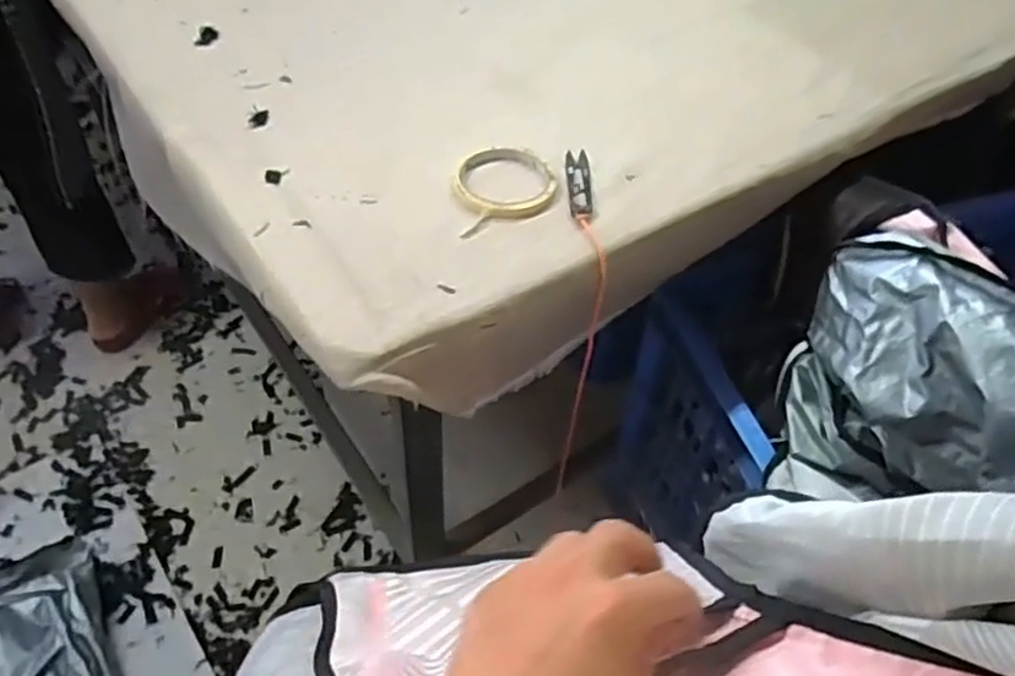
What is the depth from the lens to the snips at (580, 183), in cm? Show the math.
Edge pixels: (580, 150), (587, 217)
Actual size across the line of sight ≈ 6.1 cm
Apparent size = √((587 - 580)² + (217 - 150)²) = 67 px
Focal length ≈ 760 px
Depth = focal length · actual size / apparent size = 760 · 6.1 / 67 = 69.2 cm
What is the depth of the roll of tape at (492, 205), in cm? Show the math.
Edge pixels: (458, 199), (550, 168)
Actual size across the line of sight ≈ 8.6 cm
Apparent size = √((550 - 458)² + (199 - 168)²) = 97 px
Depth = focal length · actual size / apparent size = 760 · 8.6 / 97 = 67.4 cm
